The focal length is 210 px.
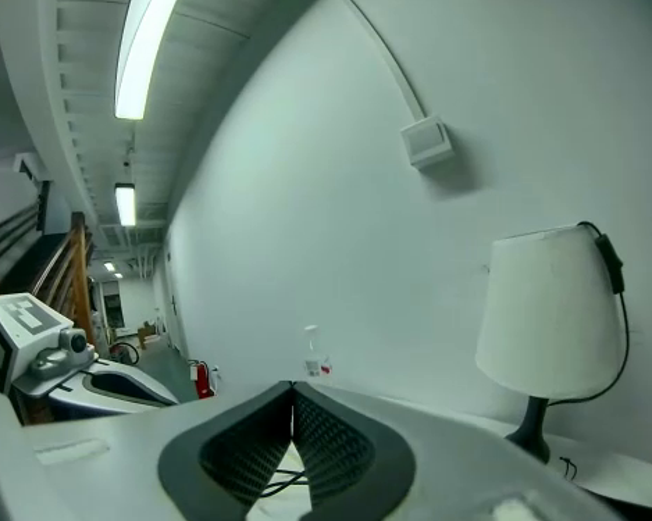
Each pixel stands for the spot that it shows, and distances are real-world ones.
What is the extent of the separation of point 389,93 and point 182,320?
125.26 inches

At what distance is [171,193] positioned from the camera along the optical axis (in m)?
2.41

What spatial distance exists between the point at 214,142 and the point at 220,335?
137.4 centimetres

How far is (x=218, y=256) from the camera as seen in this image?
122.5 cm

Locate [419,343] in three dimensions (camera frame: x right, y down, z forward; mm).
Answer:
(220, 188, 450)

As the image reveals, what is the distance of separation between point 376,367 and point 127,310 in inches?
212.60

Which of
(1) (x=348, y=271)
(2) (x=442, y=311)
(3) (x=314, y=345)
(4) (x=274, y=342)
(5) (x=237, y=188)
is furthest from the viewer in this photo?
(5) (x=237, y=188)

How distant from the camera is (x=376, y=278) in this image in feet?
1.72

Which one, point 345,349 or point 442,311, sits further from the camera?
point 345,349

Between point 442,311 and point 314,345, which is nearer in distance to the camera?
point 442,311

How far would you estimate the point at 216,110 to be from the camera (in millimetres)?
1201

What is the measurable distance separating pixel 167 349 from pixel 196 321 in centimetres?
297.0

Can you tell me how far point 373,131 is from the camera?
496 millimetres

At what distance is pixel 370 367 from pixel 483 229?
1.416 ft

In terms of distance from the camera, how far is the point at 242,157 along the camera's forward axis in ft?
3.11

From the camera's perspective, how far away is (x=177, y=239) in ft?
7.30

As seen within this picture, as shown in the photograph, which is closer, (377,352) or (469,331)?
(469,331)

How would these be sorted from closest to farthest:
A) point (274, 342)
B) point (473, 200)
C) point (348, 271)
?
point (473, 200) → point (348, 271) → point (274, 342)

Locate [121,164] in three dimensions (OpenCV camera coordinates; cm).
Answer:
(-208.8, -108.6, 151.6)

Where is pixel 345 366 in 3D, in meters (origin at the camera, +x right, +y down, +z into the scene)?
(0.065, 0.320, 0.594)

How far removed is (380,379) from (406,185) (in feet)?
1.62

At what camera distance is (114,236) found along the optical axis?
8.706 feet

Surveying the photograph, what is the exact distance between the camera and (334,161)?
1.923ft
